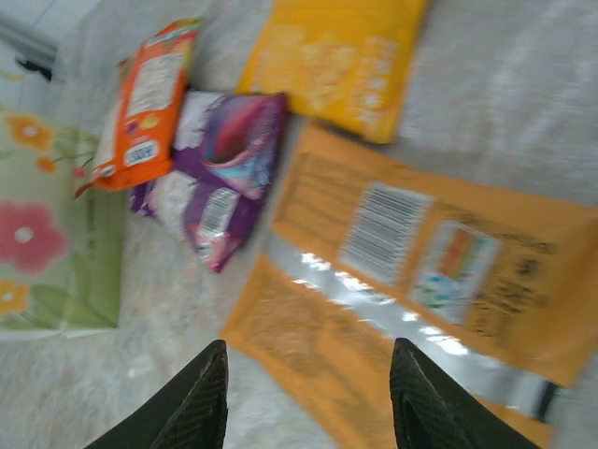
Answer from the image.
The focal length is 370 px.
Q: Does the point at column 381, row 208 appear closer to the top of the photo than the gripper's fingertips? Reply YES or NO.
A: YES
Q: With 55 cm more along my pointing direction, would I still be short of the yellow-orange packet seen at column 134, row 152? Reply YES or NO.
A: NO
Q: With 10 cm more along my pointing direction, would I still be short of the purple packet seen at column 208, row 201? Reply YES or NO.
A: YES
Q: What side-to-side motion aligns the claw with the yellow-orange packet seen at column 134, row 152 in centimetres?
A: 15.1 cm to the left
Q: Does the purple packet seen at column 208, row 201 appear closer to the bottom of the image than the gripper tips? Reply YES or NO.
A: NO
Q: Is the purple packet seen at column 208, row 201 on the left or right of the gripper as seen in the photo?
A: left
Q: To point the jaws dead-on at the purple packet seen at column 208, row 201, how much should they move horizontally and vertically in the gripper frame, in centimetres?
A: 7.1 cm to the left, then 2.6 cm down
